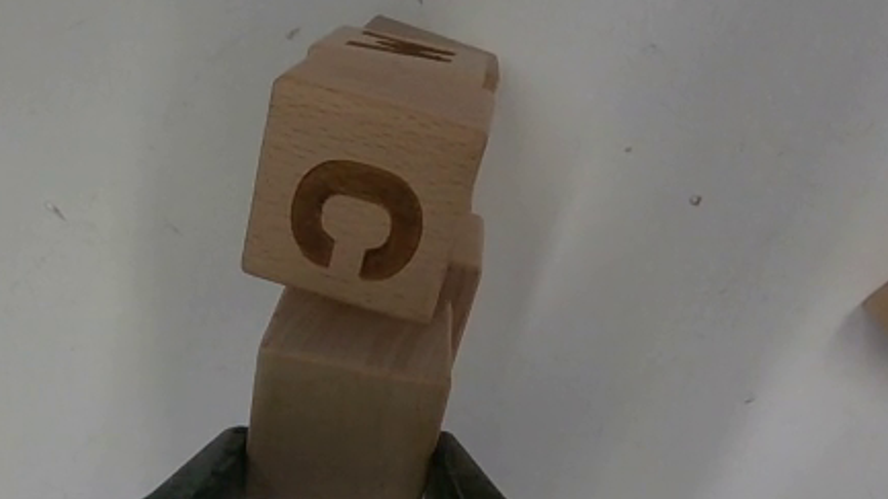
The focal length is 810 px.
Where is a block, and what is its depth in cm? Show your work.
Position in the image: (353, 382)
Opposite edges: (255, 391), (442, 418)
Size in pixels = sqrt((442 - 255)**2 + (418 - 391)**2) = 189 px
Real size ~ 2.9 cm
Distance = focal length * real size / size in pixels = 810 * 2.9 / 189 = 12.4 cm
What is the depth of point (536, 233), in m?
0.219
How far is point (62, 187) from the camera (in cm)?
23.3
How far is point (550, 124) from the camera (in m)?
0.205
